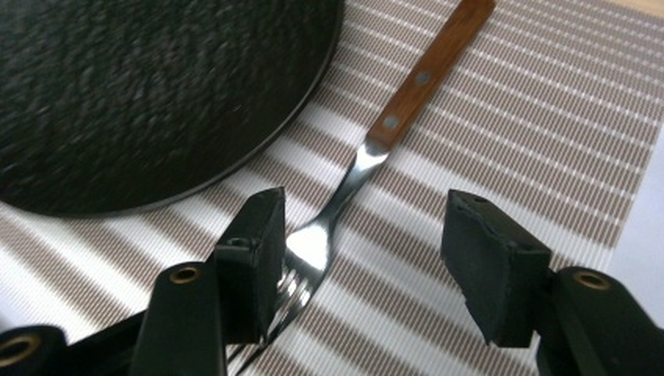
1. The wooden handle @ (426, 66) nearer to the lens than the spot at pixel (223, 257)?
A: No
B: Yes
A: No
2. Based on this photo, what's the distance between the wooden handle @ (426, 66) and the dark round plate @ (133, 94)?
A: 7.3 cm
B: 14.8 cm
B: 14.8 cm
3. Looking at this photo, what's the depth of the spot at pixel (194, 69)?
A: 17.4 cm
B: 12.1 cm
A: 17.4 cm
4. Could you estimate how far the dark round plate @ (133, 94) is from the camera?
A: 38.2 cm
B: 83.8 cm
C: 17.5 cm
D: 183.6 cm
C: 17.5 cm
5. is the spot at pixel (342, 326) nearer to camera compared to the spot at pixel (588, 57)
A: Yes
B: No
A: Yes
6. Calculate the distance from the striped placemat @ (533, 118) to the spot at pixel (342, 326).
A: 22.0 cm
B: 37.7 cm
C: 12.8 cm
C: 12.8 cm
